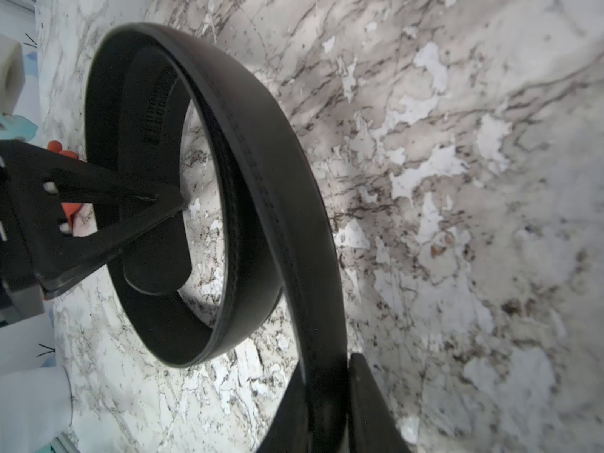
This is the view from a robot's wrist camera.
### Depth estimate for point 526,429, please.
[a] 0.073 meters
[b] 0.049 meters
a

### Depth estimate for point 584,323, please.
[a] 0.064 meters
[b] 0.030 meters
a

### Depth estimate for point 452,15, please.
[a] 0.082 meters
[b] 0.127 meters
a

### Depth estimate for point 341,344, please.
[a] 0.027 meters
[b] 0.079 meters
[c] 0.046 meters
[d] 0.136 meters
b

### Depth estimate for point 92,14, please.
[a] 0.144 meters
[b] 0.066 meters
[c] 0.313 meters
c

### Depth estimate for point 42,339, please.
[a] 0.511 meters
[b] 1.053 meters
a

